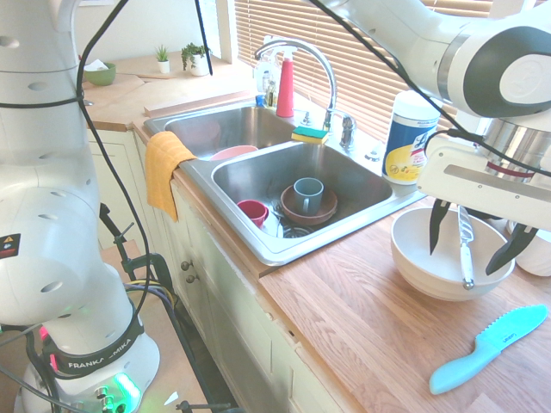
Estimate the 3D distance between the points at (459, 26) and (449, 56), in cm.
4.3
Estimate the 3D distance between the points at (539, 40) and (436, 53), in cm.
9.4
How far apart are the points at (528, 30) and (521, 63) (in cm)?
2.9
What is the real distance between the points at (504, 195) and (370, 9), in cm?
28.6
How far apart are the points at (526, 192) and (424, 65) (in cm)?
20.6
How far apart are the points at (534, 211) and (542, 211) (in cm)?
0.9
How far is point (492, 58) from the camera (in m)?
0.315
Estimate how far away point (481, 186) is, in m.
0.443
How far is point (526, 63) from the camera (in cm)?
31.3
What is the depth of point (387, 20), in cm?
39.0
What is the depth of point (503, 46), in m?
0.310
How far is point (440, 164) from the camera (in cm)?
45.7
